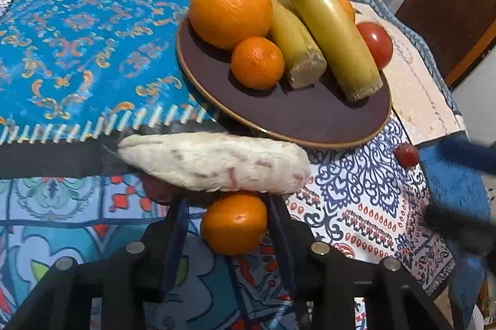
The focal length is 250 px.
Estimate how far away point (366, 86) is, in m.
0.168
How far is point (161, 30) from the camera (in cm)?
18.9
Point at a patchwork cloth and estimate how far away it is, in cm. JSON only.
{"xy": [67, 59], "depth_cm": 15.7}
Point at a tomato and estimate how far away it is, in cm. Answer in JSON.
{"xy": [378, 41], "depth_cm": 17.8}
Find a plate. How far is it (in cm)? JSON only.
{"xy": [313, 117], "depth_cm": 17.5}
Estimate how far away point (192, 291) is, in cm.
10.9
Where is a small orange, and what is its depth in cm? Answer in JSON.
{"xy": [255, 61], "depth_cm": 15.5}
